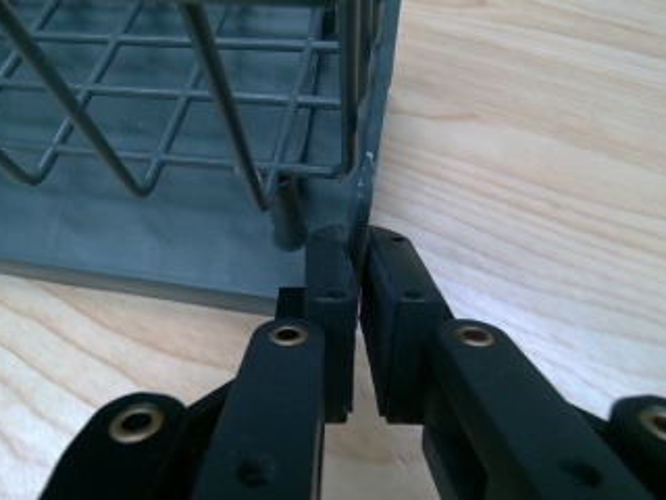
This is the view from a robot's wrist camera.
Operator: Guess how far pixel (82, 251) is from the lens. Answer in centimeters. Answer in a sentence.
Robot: Looking through the camera, pixel (82, 251) is about 12.1 cm away.
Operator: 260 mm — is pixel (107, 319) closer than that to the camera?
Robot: Yes.
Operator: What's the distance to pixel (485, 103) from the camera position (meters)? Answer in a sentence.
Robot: Pixel (485, 103) appears at a camera distance of 0.166 m.
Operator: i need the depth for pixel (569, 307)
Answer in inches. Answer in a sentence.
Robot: The camera is separated from pixel (569, 307) by 5.1 in.
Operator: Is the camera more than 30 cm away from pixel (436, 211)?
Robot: No.
